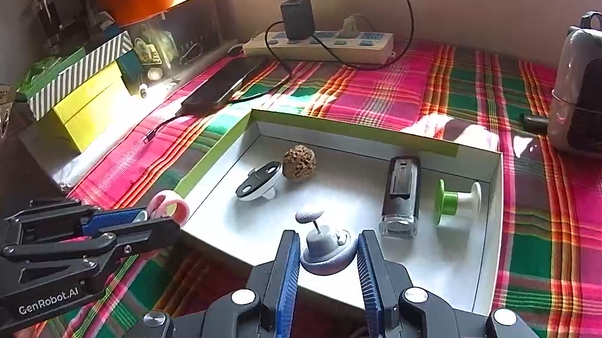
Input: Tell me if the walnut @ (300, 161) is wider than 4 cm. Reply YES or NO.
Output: NO.
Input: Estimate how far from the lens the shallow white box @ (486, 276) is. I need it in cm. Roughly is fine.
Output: I'd estimate 16 cm.
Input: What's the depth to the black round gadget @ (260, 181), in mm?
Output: It's about 239 mm away.
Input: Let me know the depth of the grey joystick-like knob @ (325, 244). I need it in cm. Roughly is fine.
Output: Maybe 11 cm.
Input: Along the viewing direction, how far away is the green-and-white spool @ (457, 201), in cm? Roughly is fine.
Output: 19 cm or so.
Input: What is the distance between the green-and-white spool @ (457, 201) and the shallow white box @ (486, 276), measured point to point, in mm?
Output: I get 57 mm.
